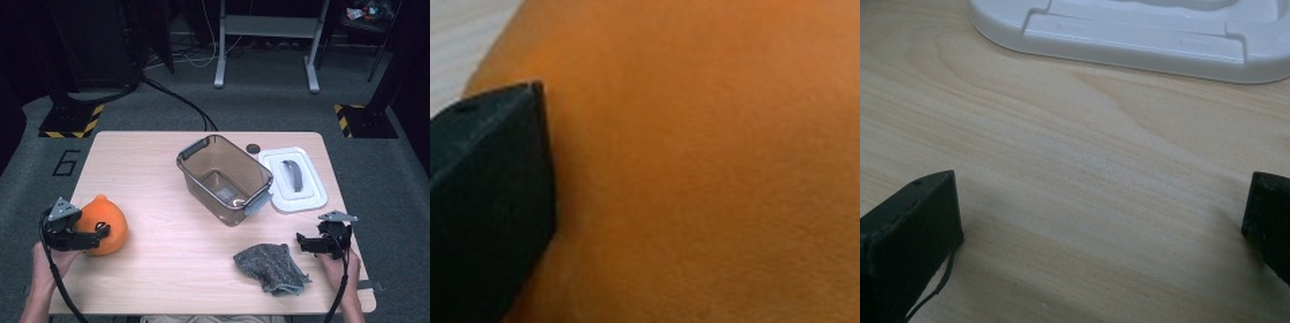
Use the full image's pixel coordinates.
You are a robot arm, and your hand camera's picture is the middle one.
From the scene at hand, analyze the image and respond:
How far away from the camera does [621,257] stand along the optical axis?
0.300ft

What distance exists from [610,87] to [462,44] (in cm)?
14.8

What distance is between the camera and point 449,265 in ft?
0.246

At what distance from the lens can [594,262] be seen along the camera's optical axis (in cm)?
9.3

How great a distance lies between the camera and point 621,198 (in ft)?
0.304

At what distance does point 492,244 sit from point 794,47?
1.94 inches

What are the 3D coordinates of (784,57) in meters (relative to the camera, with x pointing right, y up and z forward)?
(0.020, 0.015, 0.096)

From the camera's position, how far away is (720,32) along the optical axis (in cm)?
10.4

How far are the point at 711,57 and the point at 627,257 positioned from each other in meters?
0.033

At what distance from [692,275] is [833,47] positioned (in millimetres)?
39

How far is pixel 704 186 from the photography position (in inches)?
3.45

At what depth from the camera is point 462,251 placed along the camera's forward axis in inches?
3.04

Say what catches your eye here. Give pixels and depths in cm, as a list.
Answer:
- orange toy [794, 173]: 8.3 cm

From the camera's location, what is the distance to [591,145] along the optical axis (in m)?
0.097

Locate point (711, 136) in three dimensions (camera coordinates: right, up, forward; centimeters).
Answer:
(0.9, 0.3, 8.8)
